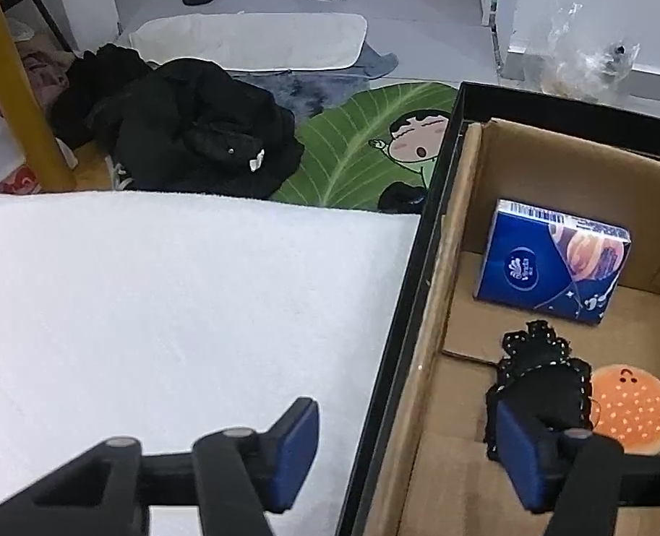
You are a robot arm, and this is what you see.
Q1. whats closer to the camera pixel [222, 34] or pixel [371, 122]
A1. pixel [371, 122]

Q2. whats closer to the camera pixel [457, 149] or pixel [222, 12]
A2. pixel [457, 149]

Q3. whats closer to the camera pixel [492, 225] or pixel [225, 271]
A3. pixel [492, 225]

